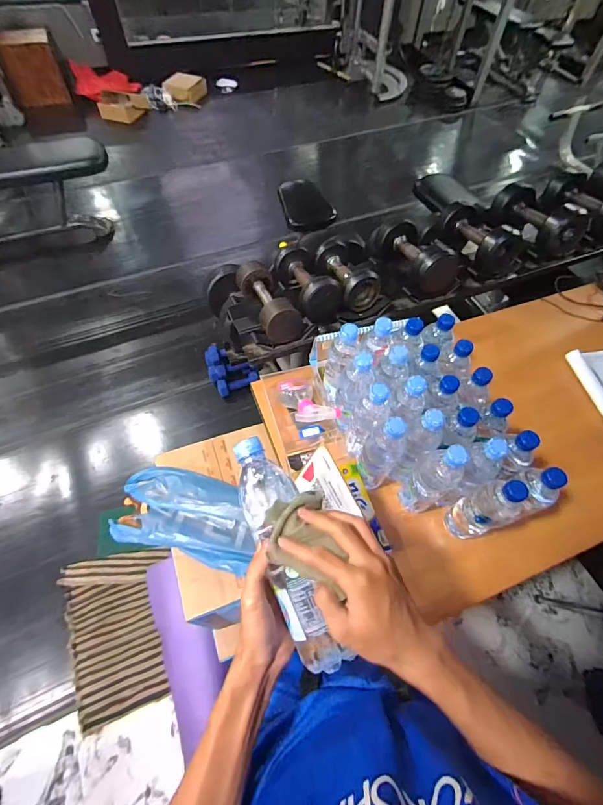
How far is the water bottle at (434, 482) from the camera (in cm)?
66.8
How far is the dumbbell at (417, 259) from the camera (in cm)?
104.3
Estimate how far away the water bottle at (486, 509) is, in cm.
66.1
